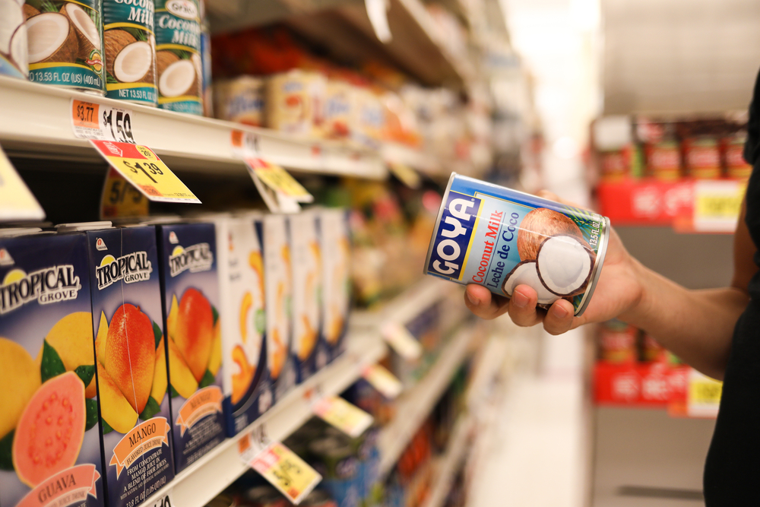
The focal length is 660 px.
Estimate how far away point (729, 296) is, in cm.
54.9
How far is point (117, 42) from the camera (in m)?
0.41
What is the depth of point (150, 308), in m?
0.41
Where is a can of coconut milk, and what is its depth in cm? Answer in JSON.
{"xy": [517, 242], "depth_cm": 43.8}
